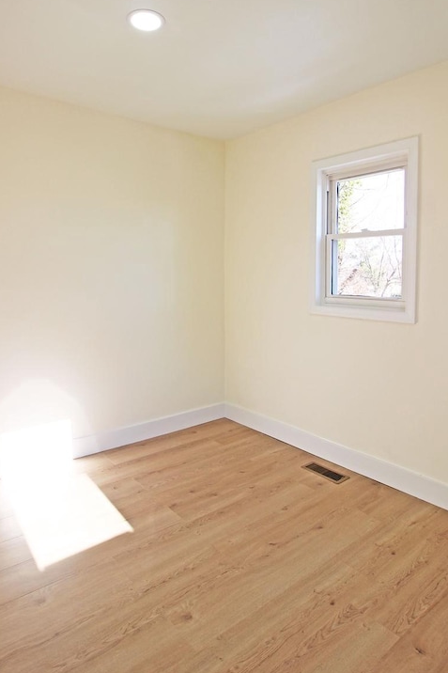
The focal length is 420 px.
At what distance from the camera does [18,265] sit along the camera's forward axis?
273 cm

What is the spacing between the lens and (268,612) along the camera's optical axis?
1.81 metres

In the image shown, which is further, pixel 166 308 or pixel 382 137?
pixel 166 308

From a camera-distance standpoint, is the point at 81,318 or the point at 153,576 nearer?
the point at 153,576

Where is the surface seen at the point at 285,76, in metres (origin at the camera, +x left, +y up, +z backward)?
(-0.37, 1.56, -2.44)

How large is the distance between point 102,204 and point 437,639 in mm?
3008

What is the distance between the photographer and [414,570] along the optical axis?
206 cm

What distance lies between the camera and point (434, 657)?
64.1 inches

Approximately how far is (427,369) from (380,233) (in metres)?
0.92

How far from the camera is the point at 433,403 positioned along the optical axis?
2.58 m

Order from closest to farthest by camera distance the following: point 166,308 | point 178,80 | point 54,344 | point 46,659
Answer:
point 46,659 < point 178,80 < point 54,344 < point 166,308

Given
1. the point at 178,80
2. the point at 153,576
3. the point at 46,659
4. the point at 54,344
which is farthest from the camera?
the point at 54,344

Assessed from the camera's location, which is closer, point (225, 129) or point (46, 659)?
point (46, 659)

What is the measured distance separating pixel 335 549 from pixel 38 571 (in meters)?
1.40

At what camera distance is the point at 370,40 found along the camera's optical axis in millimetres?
2060

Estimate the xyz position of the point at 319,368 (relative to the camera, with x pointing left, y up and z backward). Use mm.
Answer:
(-703, -227, -3190)

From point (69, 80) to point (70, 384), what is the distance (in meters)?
2.01

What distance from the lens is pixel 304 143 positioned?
120 inches

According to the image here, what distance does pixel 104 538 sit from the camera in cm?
224

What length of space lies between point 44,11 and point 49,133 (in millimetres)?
1055

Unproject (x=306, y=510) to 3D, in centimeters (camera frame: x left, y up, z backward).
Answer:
(-46, -98, -252)

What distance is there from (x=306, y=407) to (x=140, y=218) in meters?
1.96

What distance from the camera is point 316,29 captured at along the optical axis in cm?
195
